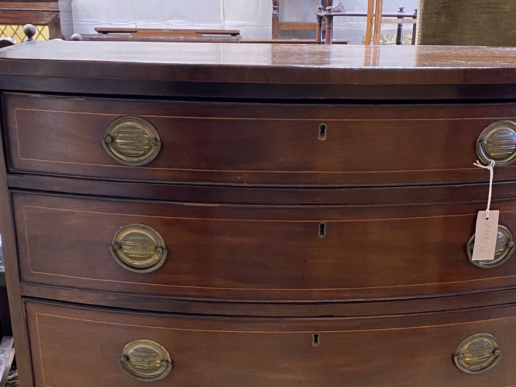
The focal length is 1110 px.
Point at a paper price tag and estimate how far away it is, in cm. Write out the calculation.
Location: (485, 236)
Endpoints: (481, 260), (489, 210)
Size in pixels = √((489 - 481)² + (260 - 210)²) = 51 px
Actual size ≈ 7.3 cm
Depth = focal length × actual size / size in pixels = 1110 × 7.3 / 51 = 158.9 cm
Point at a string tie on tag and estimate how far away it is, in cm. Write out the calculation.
Location: (490, 181)
Endpoints: (487, 218), (490, 160)
Size in pixels = √((490 - 487)² + (218 - 160)²) = 58 px
Actual size ≈ 8.2 cm
Depth = focal length × actual size / size in pixels = 1110 × 8.2 / 58 = 156.9 cm
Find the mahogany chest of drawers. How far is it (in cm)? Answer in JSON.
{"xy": [299, 291], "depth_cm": 160.9}
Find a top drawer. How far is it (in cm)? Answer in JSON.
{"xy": [299, 141], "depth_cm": 152.2}
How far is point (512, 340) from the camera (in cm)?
171.6
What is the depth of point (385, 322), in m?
1.645
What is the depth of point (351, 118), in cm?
151.4
